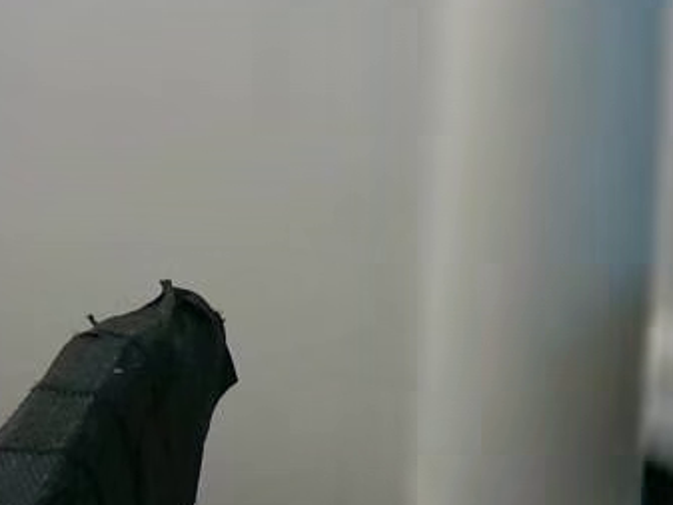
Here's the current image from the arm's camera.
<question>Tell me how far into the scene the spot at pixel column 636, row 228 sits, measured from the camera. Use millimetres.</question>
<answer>98mm.</answer>
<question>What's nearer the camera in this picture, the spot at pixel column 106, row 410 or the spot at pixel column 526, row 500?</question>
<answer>The spot at pixel column 106, row 410.</answer>
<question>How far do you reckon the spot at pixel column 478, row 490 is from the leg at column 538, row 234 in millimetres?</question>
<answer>32mm.</answer>
